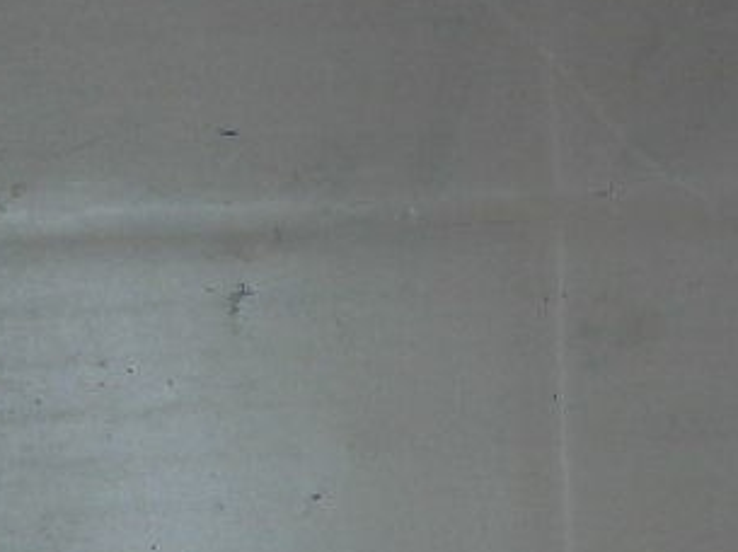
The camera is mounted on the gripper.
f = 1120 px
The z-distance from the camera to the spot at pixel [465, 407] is 43 cm.
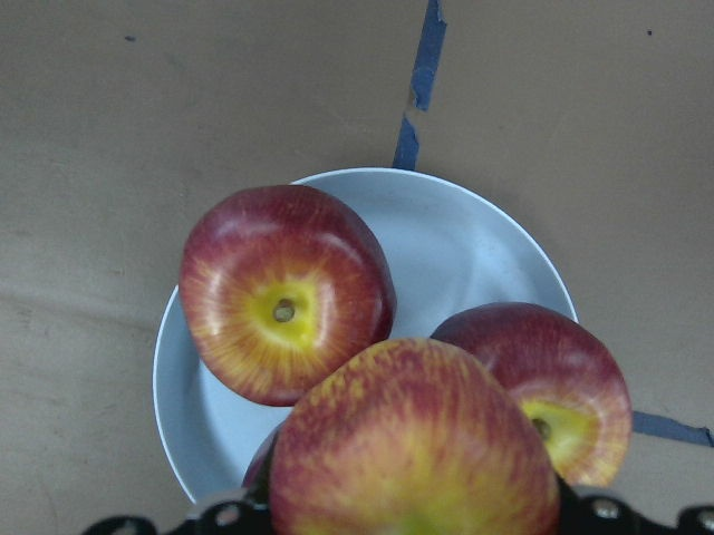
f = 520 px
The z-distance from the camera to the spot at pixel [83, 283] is 23 cm.
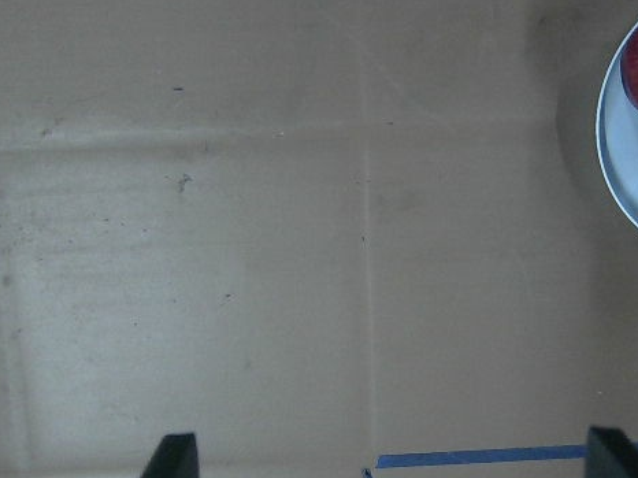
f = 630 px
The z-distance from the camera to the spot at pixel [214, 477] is 47 cm.
